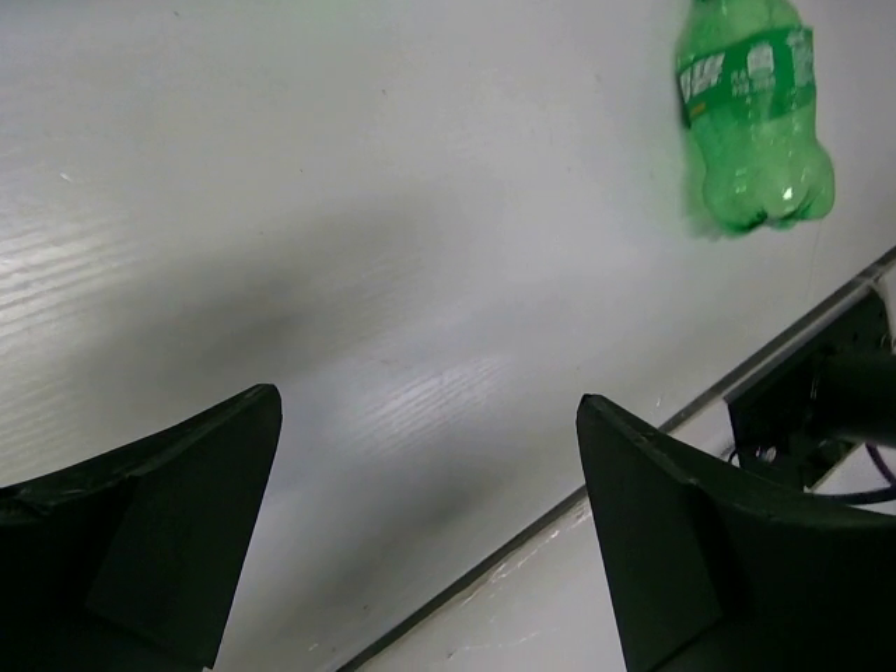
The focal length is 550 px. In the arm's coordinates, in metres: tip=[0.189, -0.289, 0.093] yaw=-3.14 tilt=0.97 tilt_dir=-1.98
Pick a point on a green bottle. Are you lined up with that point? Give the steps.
Green bottle: at (745, 49)
Spot straight below the gripper: (327, 376)
Offset right in the image ≈ 0.197 m
Offset up in the image ≈ 0.162 m
Image right, in the arm's axes = (cos(yaw), sin(yaw)) = (cos(-3.14), sin(-3.14)) = (-1.000, -0.002)
Image up, in the arm's axes = (-sin(yaw), cos(yaw)) = (0.002, -1.000)
Move = offset right × image right + offset up × image up = 0.197 × (-1.000, -0.002) + 0.162 × (0.002, -1.000) = (-0.197, -0.162) m
New position = tip + move = (0.189, -0.289) + (-0.197, -0.162) = (-0.008, -0.451) m
Distance to move = √((-0.197)² + (-0.162)²) = 0.255 m
Lined up (within 0.02 m)? 0.255 ≥ 0.02, so no
